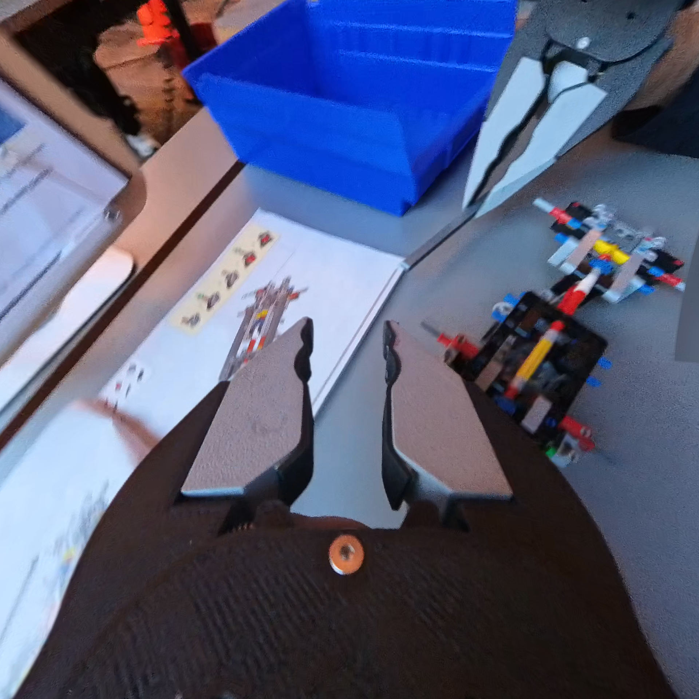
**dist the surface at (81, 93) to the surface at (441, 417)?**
About 2.374 m

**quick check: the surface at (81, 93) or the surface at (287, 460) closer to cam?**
The surface at (287, 460)

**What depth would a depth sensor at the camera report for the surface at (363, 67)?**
About 0.400 m

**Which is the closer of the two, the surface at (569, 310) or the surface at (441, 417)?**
The surface at (441, 417)

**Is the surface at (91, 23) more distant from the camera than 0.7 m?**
Yes

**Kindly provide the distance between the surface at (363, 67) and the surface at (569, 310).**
About 0.435 m

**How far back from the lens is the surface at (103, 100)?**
About 1.578 m

